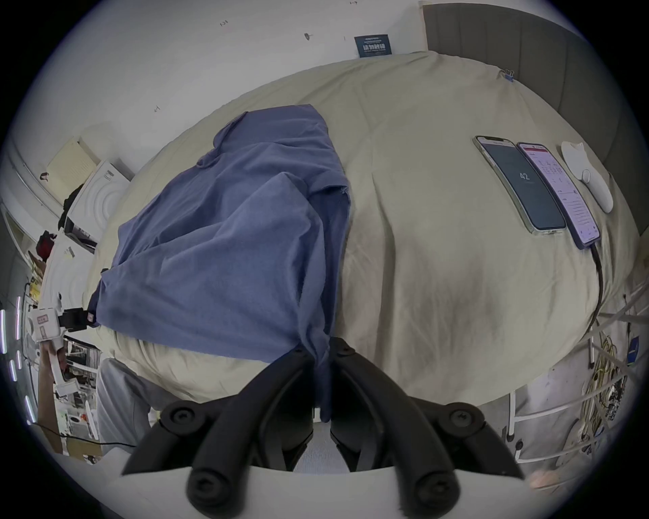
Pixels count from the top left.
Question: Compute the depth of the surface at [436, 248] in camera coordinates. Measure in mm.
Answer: I'd estimate 131mm.

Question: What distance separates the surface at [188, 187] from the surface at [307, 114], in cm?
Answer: Around 23.5cm, point to point.

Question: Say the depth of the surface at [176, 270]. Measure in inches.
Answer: The camera is 6.9in from the surface at [176, 270].

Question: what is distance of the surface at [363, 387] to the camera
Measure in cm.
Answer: Depth: 6.1cm.

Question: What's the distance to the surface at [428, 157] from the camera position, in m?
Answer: 0.168m or so.

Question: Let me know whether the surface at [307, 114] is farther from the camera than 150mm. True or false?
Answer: True

